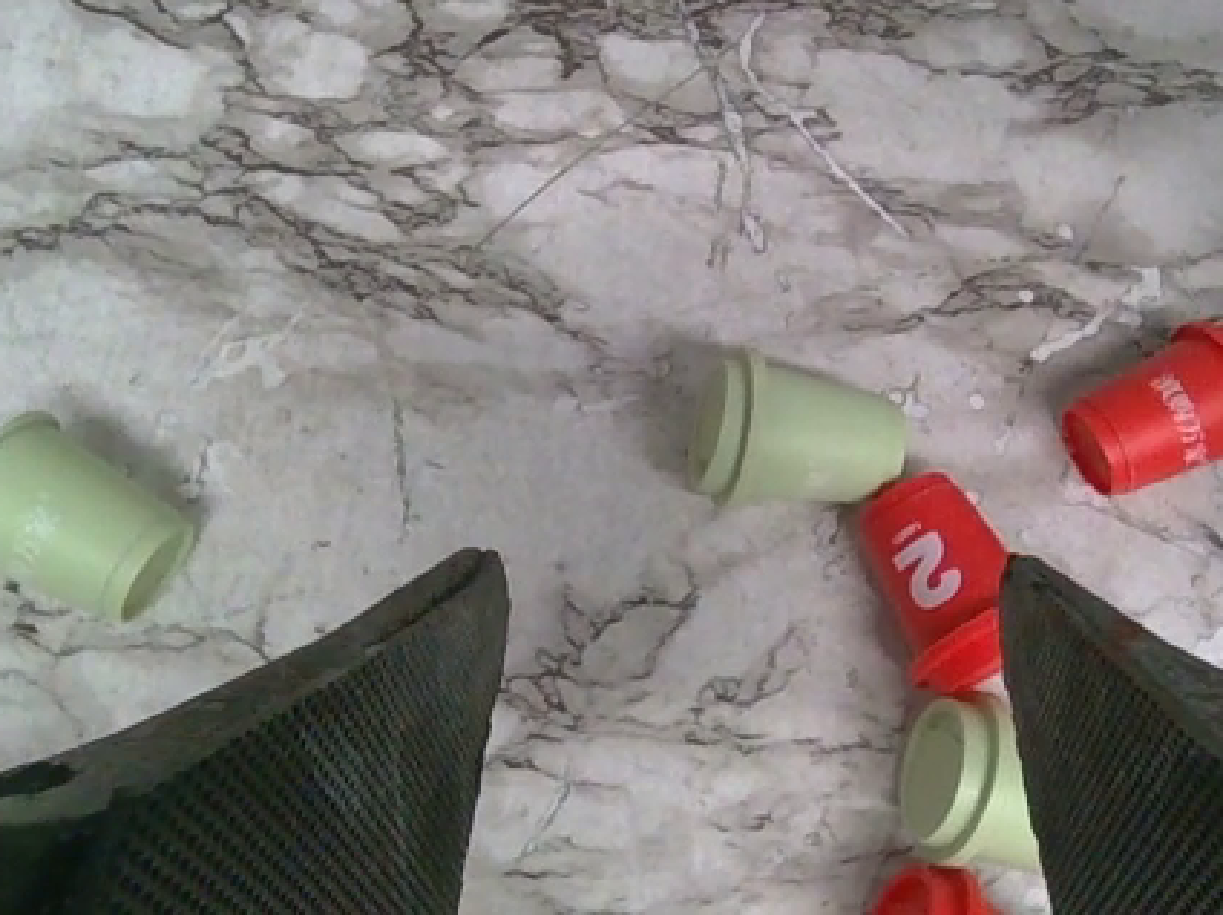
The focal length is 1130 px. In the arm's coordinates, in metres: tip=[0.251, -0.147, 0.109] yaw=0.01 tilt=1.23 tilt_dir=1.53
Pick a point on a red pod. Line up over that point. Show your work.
Red pod: at (1195, 407)
Going straight down, the gripper lands at: (660, 686)
Error right in the picture ≈ 0.119 m
Error up in the picture ≈ 0.061 m
Picture right, in the arm's axes = (cos(yaw), sin(yaw)) = (cos(0.01), sin(0.01)) = (1.000, 0.010)
Picture up, in the arm's axes = (-sin(yaw), cos(yaw)) = (-0.010, 1.000)
Move = error right × picture right + error up × picture up = 0.119 × (1.000, 0.010) + 0.061 × (-0.010, 1.000) = (0.118, 0.062) m
Goal = tip + move = (0.251, -0.147) + (0.118, 0.062) = (0.369, -0.085) m
Distance to move = √(0.118² + 0.062²) = 0.133 m
Lined up to begin with (within 0.02 m)? 0.133 ≥ 0.02, so no
